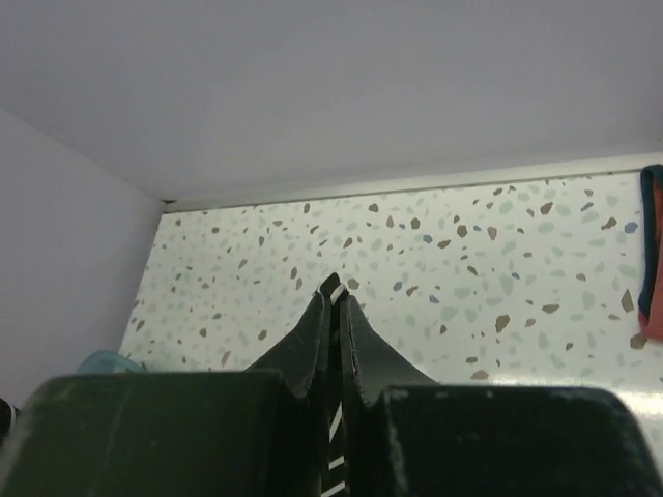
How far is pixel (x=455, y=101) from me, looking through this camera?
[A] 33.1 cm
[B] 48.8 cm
B
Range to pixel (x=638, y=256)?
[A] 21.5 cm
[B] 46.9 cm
B
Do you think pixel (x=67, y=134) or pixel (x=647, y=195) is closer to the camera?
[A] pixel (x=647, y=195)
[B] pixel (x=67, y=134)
A
